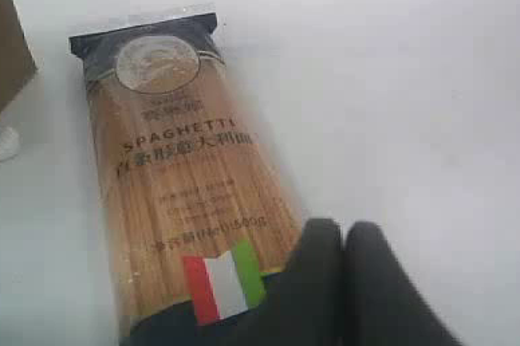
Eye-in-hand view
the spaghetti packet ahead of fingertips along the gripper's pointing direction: 0.21 m.
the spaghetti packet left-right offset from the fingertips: 0.08 m to the left.
